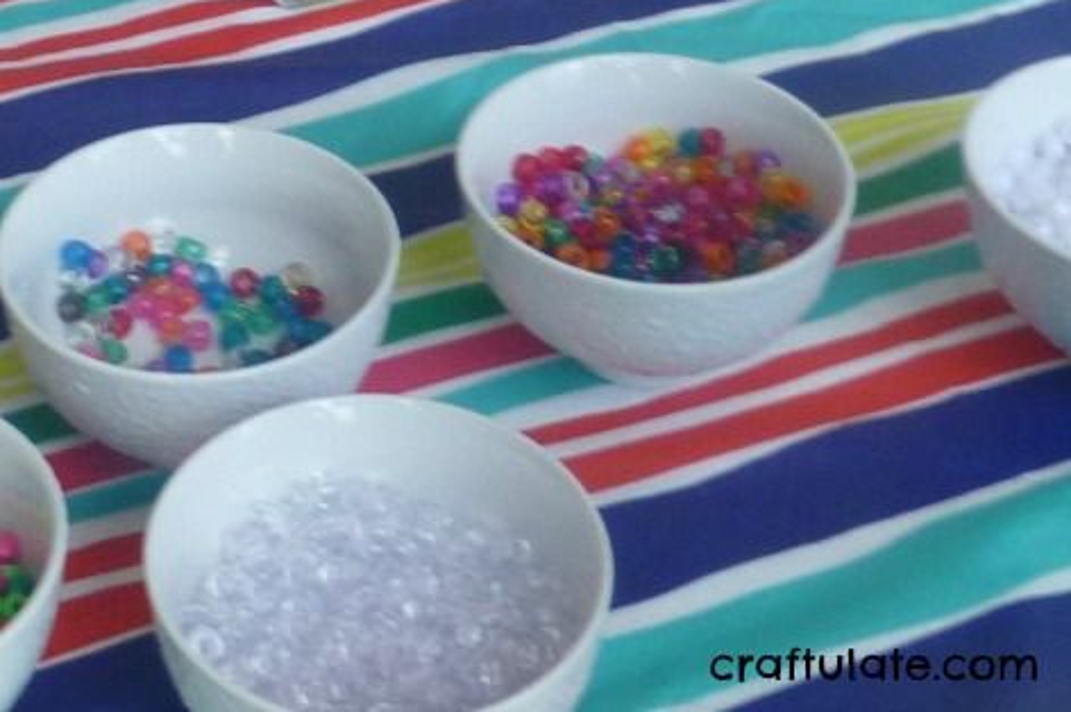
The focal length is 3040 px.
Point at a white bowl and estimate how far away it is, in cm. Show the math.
Location: (216, 212)
Opposite edges: (7, 311), (393, 230)
Apparent span = sqrt((393 - 7)^2 + (311 - 230)^2) = 394 px
Actual span ≈ 11.2 cm
Depth = focal length * actual span / apparent span = 3040 * 11.2 / 394 = 86.4 cm
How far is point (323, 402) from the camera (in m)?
0.785
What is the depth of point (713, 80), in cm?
90.6
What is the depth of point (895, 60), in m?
0.971
